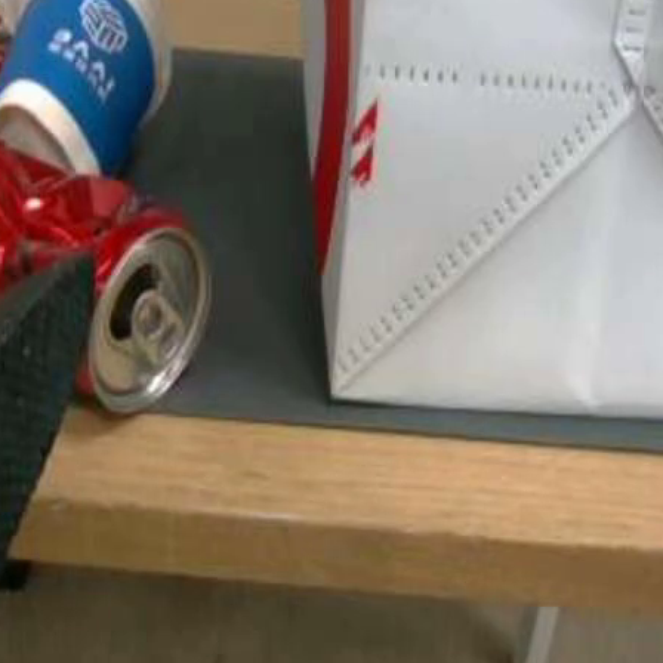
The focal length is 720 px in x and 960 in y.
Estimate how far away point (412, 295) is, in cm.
24.8
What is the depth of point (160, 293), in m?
0.249
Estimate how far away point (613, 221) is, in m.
0.247
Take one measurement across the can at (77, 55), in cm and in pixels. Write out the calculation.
Real size ≈ 9.1 cm
Edge pixels: (16, 35), (167, 86)
Size in the image = √((167 - 16)² + (86 - 35)²) = 159 px
